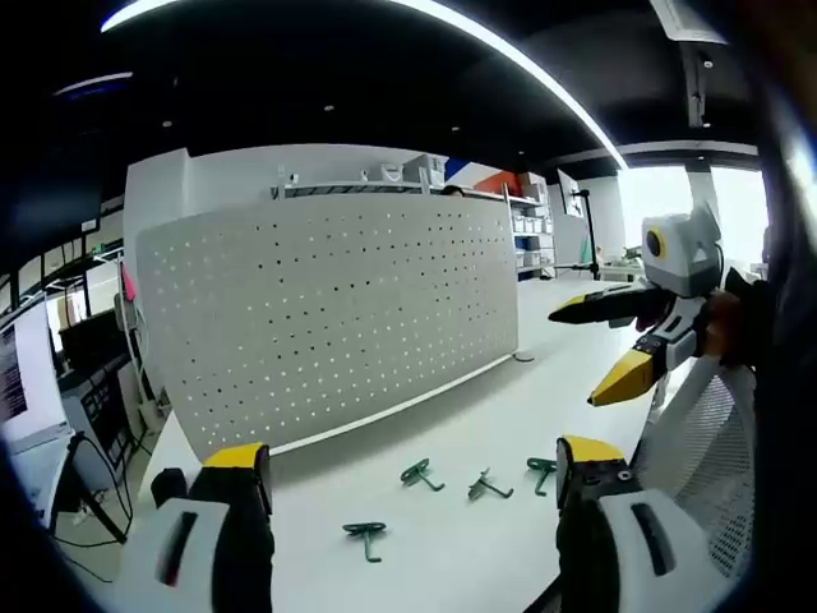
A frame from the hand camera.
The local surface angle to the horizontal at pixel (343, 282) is 90°.
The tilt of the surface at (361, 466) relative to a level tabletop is 0°.
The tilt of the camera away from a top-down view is 80°.
